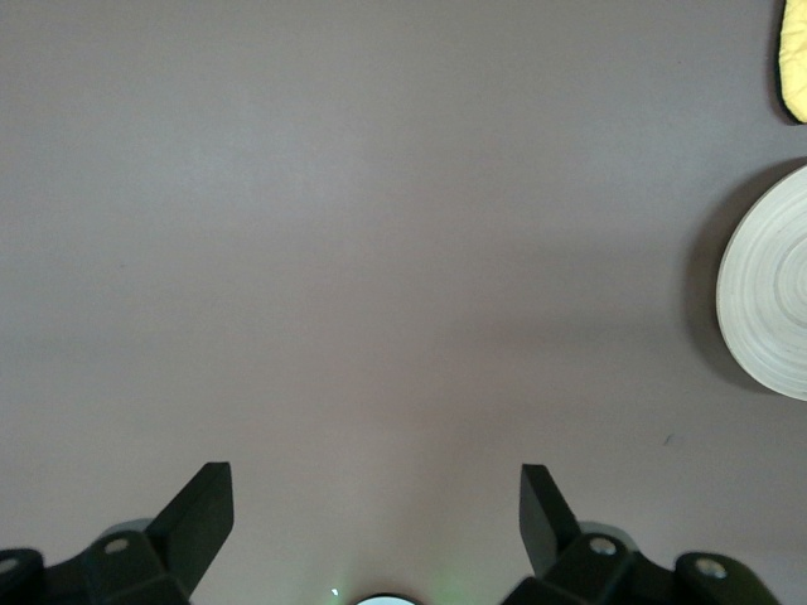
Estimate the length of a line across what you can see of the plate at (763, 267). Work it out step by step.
Physical size ~ 22.7 cm
Edge pixels: (761, 197), (761, 383)
Size in pixels = 383 - 197 = 186 px
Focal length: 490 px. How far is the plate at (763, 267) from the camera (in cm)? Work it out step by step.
Depth = focal length * physical size / size in pixels = 490 * 22.7 / 186 = 59.8 cm
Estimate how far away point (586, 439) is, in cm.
65.6
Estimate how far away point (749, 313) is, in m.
0.59
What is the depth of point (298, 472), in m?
0.68
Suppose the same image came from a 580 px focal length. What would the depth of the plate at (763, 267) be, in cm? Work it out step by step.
Depth = focal length * physical size / size in pixels = 580 * 22.7 / 186 = 70.8 cm
